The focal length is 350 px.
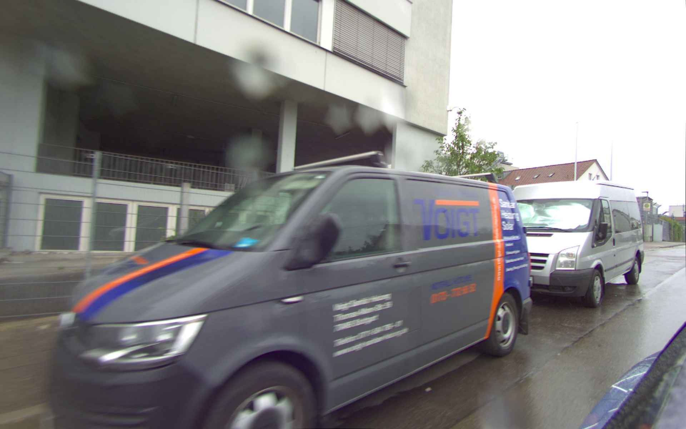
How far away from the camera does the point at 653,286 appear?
758 centimetres

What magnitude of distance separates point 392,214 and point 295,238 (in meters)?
1.49

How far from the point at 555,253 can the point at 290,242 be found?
4.54m

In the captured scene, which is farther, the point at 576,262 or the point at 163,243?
the point at 576,262

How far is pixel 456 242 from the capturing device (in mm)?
3202

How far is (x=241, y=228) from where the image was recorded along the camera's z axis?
282cm

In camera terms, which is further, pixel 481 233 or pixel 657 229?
pixel 657 229

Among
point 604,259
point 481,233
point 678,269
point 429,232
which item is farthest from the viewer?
point 678,269

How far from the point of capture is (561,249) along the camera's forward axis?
584cm

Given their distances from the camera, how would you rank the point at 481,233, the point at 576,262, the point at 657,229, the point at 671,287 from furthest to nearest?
1. the point at 657,229
2. the point at 671,287
3. the point at 576,262
4. the point at 481,233

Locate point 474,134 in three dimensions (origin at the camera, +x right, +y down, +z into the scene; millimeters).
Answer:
(5298, -2828, 13834)

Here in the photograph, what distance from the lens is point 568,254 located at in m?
5.83

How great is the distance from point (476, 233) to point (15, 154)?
11.7 meters

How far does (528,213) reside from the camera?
426 centimetres

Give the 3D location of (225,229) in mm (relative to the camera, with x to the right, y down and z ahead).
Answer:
(-1068, 174, 3359)

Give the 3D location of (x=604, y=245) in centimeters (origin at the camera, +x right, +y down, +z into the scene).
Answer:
(464, 59, 618)

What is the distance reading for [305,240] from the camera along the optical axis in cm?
386

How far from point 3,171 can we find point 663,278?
660 inches

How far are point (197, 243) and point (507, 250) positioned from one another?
322cm

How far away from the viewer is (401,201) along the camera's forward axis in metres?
2.86

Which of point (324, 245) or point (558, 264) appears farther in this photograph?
point (558, 264)

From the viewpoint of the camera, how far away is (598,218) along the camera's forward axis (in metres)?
7.08

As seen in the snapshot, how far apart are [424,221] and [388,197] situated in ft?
1.22
